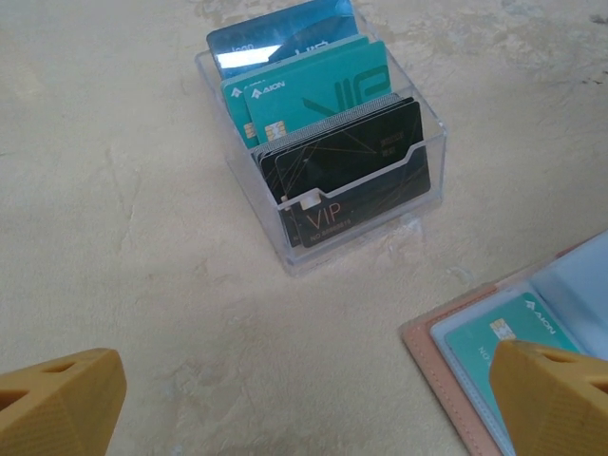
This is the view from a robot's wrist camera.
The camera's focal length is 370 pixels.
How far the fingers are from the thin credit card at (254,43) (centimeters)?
About 17.3 centimeters from the thin credit card at (254,43).

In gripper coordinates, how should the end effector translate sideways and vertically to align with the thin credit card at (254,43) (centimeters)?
The alignment correction needed for the thin credit card at (254,43) in gripper coordinates is 2.7 centimeters left and 7.3 centimeters up.

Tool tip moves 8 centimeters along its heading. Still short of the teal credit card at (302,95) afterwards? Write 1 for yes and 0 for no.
1

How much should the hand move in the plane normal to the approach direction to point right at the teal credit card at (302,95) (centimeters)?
Aligning the claw with the teal credit card at (302,95) in the gripper's own frame takes 0.1 centimeters left and 4.8 centimeters up.

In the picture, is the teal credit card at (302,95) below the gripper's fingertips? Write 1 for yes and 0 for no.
0.

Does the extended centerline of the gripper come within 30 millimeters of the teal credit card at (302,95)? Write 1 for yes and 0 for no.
0

